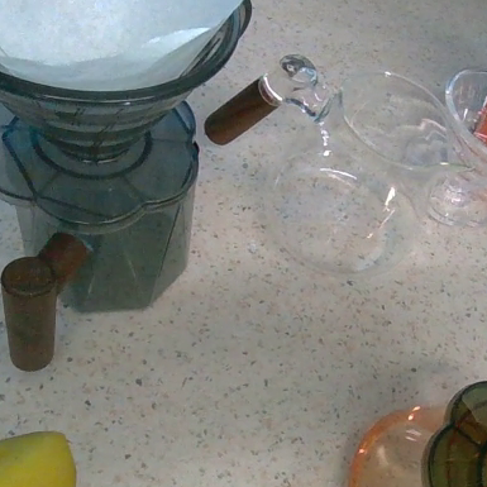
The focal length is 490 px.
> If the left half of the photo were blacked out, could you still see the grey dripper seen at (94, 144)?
No.
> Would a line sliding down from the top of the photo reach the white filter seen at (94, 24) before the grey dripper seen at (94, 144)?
Yes.
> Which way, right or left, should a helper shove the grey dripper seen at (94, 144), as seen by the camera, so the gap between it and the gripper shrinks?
Right.
